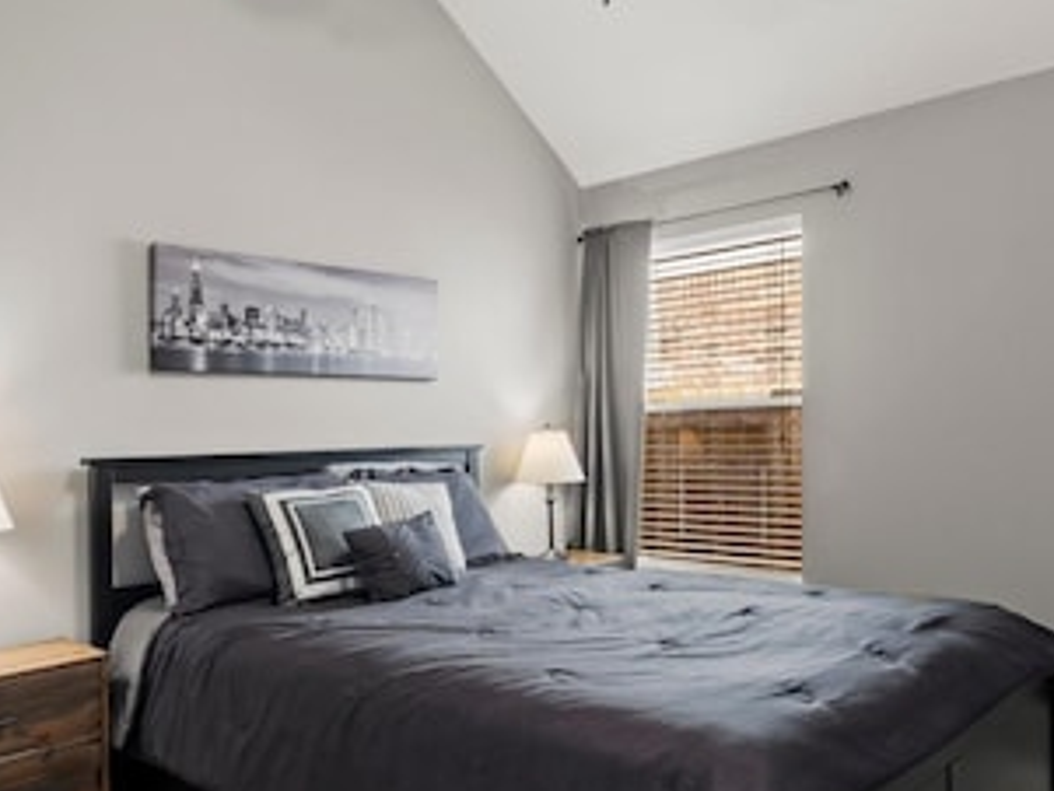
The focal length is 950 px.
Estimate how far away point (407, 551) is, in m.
3.08
